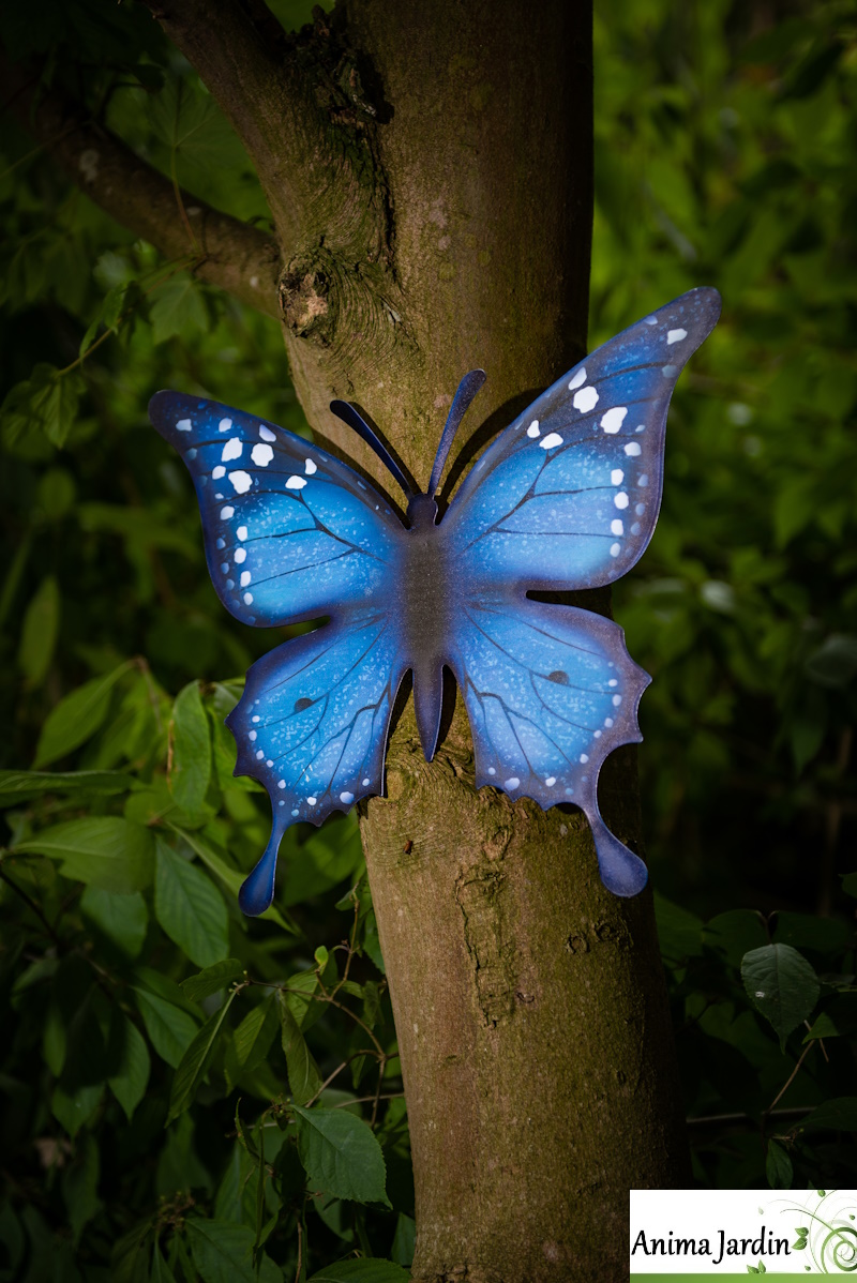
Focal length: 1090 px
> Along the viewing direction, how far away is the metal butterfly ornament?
58.9 cm.
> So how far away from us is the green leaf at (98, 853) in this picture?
70.9 cm.
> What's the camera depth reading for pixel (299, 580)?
62.4 cm.
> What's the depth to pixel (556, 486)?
56.3 cm.
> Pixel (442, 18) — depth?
58.9 cm.
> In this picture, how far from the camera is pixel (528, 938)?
56.3 cm.
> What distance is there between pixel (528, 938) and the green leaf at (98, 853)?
30.4 cm.
